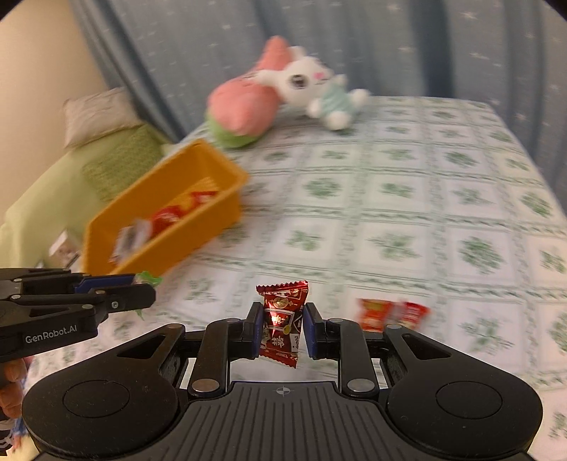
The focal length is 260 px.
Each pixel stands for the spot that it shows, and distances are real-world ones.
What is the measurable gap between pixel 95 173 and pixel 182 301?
3.725 ft

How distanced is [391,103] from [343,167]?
0.280 metres

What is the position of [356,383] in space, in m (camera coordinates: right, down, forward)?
(0.018, 0.034, 0.058)

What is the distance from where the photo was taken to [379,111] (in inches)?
18.44

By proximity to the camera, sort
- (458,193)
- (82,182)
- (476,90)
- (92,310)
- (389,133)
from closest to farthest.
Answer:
1. (92,310)
2. (458,193)
3. (389,133)
4. (476,90)
5. (82,182)

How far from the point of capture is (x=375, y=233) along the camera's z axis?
27.9 cm

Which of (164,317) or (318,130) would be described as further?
(318,130)

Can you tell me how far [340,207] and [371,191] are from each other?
0.049 metres

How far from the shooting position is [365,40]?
50.0 centimetres

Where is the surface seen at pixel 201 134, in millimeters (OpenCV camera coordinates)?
(-221, -303, 657)

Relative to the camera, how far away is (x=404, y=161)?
0.341 metres

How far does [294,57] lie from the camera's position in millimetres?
414

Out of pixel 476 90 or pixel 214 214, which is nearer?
pixel 214 214

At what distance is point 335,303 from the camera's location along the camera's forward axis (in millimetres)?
242

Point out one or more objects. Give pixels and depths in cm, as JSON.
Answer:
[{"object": "dark red wrapped candy", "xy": [283, 318], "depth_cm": 13.6}, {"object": "green cushion", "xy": [117, 162], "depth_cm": 104.5}, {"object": "red snack pack", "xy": [412, 314], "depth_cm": 19.3}]

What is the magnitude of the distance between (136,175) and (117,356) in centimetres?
127.8

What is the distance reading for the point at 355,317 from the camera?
0.740 feet

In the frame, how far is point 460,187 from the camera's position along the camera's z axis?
279mm
